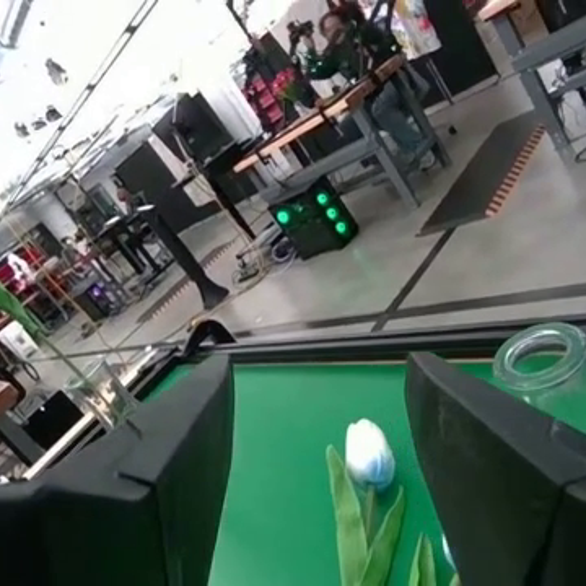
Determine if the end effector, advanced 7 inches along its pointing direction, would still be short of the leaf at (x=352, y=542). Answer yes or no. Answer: no
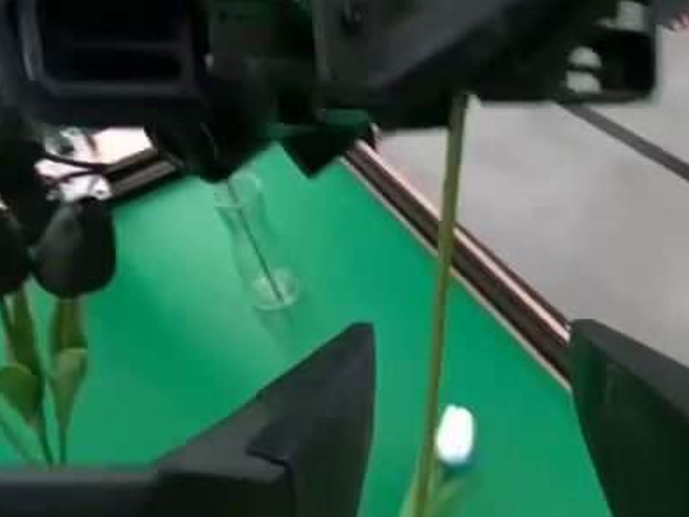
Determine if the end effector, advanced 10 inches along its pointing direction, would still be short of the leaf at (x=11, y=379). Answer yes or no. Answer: no
